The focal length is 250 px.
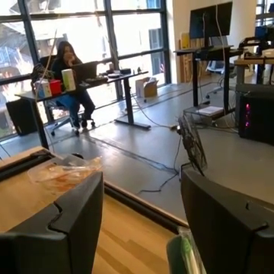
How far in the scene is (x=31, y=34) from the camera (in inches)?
141.14

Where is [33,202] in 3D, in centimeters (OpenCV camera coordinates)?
(-29.2, 18.3, 67.4)

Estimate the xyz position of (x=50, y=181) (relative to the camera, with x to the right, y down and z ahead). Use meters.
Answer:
(-0.233, 0.120, 0.649)

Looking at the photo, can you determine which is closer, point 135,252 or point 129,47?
point 135,252

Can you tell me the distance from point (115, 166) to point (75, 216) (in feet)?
8.473

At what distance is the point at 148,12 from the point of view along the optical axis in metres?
5.038

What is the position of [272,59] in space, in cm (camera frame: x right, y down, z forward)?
(142.5, -82.6, 267.8)

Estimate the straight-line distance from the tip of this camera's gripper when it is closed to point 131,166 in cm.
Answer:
247.6

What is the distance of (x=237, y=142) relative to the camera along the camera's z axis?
2.845m

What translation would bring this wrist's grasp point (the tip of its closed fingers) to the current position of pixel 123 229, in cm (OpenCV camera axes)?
(-3.4, 18.6, 43.5)

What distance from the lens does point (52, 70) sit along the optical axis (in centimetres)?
274.9

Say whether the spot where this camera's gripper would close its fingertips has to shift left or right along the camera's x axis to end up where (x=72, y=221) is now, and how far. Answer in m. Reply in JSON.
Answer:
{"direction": "left", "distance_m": 0.021}

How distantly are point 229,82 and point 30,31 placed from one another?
3033mm

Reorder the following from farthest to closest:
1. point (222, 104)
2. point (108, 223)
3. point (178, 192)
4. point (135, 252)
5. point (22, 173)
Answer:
point (222, 104) > point (178, 192) > point (22, 173) > point (108, 223) > point (135, 252)

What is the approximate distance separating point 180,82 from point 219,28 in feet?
9.288

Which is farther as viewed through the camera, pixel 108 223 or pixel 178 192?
pixel 178 192

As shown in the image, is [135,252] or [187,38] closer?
[135,252]

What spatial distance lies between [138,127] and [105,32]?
2.030 m

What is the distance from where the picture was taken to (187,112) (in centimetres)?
358.2

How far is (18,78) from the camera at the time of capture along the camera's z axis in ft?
11.785

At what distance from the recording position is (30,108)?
3402mm

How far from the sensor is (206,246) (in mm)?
83

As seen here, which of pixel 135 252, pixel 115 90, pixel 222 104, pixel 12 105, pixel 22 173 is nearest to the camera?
pixel 135 252

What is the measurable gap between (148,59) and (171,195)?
3.872 meters

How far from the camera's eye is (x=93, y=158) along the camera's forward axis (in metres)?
2.866

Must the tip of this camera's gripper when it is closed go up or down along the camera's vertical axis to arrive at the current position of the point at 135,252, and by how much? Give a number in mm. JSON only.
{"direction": "down", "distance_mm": 207}
